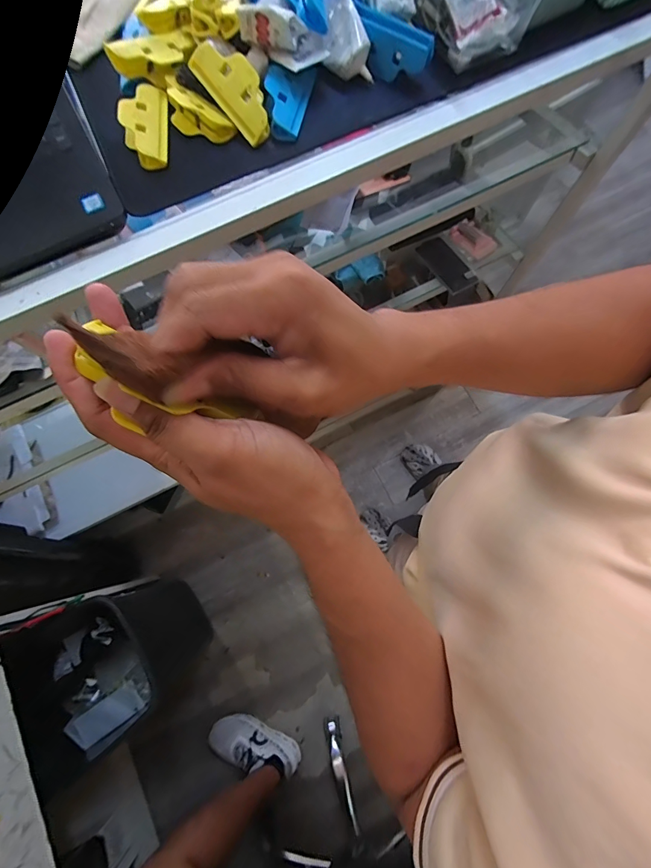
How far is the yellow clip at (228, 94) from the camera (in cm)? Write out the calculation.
Edges: (198, 45), (269, 134)
Actual span ≈ 11.7 cm
Apparent span = √((269 − 198)² + (134 − 45)²) = 114 px
Focal length ≈ 380 px
Depth = focal length × actual span ÷ apparent span = 380 × 11.7 ÷ 114 = 39.0 cm
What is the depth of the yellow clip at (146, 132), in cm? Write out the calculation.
Edges: (147, 83), (147, 171)
Actual span ≈ 9.2 cm
Apparent span = 171 − 83 = 88 px
Depth = focal length × actual span ÷ apparent span = 380 × 9.2 ÷ 88 = 39.7 cm
